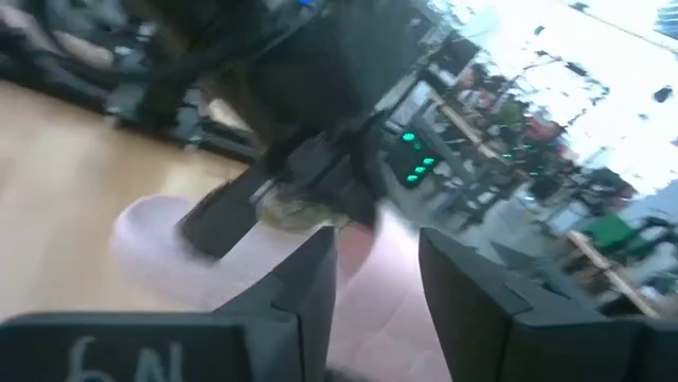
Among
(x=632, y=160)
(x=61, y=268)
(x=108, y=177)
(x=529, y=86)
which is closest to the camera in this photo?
(x=61, y=268)

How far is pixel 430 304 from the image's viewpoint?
0.307 ft

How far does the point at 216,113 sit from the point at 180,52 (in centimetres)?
46.9

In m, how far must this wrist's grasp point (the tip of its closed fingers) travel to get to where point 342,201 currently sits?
0.094

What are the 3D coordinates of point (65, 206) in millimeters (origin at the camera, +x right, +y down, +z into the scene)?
(-279, 17, 346)

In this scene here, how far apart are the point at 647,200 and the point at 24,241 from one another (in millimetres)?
4249

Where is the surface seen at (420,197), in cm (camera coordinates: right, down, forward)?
(91.1, 9.4, 388.8)

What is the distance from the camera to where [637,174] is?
10.827 feet

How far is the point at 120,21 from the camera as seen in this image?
48.4 centimetres

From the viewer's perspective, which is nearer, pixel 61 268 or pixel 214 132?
pixel 61 268

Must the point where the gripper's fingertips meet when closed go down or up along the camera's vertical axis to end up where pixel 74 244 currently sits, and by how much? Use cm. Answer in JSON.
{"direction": "down", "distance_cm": 3.4}

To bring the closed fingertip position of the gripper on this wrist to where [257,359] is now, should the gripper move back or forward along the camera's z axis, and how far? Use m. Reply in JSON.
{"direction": "back", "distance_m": 0.063}

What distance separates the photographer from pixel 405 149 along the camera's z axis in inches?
148.28

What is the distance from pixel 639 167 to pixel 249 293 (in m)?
4.379

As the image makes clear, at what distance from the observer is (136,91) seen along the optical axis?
0.489m

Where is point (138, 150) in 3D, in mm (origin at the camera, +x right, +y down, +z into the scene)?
(-274, -54, 465)

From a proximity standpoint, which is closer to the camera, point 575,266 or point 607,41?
point 575,266

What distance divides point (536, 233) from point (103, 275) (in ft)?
13.054

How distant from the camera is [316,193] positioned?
0.620ft

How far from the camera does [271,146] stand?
183 millimetres

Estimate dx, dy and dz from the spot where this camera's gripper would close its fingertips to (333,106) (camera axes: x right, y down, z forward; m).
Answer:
(-0.014, -0.060, 0.064)

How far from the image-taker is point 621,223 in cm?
291.8

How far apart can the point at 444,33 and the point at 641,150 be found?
2.352 meters

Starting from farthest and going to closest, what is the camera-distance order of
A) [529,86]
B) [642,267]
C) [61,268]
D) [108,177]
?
[529,86] > [642,267] > [108,177] > [61,268]

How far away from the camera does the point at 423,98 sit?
161.20 inches

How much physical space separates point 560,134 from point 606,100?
1.766 ft
